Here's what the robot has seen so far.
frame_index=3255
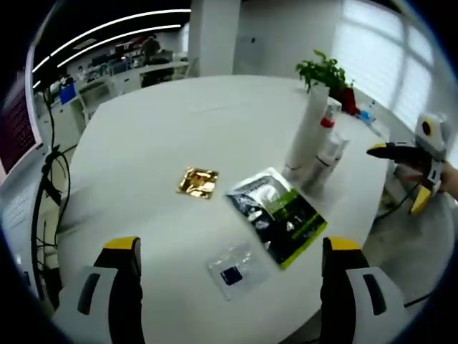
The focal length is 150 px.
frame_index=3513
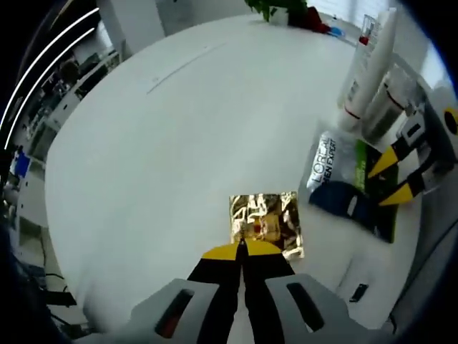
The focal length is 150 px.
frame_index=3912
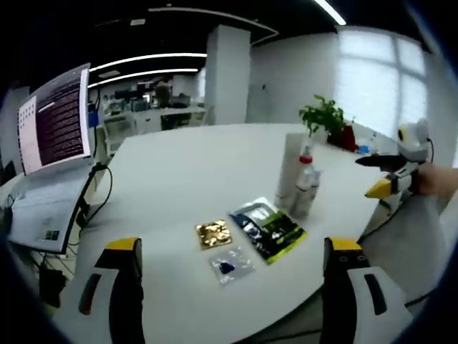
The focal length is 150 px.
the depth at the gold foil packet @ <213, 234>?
11in
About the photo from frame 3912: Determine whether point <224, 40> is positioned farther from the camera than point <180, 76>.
no
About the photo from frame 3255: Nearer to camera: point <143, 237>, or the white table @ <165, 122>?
point <143, 237>
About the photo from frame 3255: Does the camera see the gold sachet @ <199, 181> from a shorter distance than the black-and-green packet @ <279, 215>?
no
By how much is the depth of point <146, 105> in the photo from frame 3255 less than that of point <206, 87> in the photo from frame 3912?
94in
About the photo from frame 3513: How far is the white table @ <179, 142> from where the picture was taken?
7in
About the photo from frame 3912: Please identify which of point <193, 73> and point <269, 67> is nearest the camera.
point <269, 67>
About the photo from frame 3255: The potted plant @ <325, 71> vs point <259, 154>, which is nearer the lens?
point <259, 154>
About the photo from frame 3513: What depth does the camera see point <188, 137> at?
7in
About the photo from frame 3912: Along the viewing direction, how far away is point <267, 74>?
118in
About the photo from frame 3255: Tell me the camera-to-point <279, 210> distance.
9in
